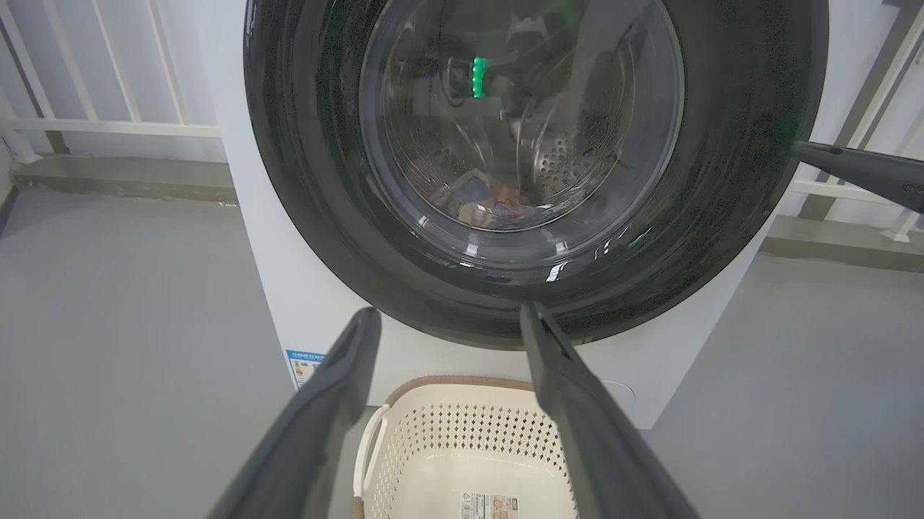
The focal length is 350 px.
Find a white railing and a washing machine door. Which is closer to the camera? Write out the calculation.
White railing: at (108, 130), depth ≈ 111.9 cm
Washing machine door: at (303, 179), depth ≈ 32.5 cm
Comparison: 32.5 < 111.9
Closer to the camera: washing machine door
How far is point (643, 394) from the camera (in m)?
0.487
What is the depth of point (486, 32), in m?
0.295
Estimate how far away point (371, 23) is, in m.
0.286
